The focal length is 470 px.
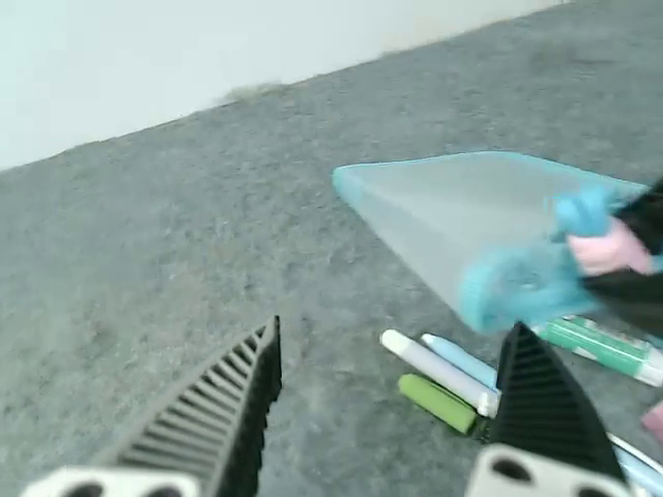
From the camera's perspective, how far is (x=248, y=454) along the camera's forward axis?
0.092 meters

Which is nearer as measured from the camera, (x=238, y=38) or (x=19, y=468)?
(x=19, y=468)

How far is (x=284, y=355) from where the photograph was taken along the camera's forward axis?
0.292 meters

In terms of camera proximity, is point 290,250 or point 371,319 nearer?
point 371,319

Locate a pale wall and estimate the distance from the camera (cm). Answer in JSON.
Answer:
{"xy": [156, 62], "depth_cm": 45.8}

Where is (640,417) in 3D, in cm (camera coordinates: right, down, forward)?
(15.3, 8.2, 22.9)

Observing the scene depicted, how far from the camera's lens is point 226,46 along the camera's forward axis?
470 millimetres

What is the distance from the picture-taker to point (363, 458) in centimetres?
24.2

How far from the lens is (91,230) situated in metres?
0.403

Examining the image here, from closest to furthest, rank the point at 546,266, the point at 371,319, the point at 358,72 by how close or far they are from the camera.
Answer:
the point at 546,266, the point at 371,319, the point at 358,72

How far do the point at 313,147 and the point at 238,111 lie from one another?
4.37 inches

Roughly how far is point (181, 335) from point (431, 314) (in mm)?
166

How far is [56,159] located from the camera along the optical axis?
481 millimetres

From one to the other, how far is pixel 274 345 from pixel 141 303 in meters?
0.257

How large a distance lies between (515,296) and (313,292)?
7.05 inches

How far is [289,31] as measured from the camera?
483 millimetres

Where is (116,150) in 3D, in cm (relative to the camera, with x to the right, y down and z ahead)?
(-21.7, -10.1, 47.8)

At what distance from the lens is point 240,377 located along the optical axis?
10.0cm
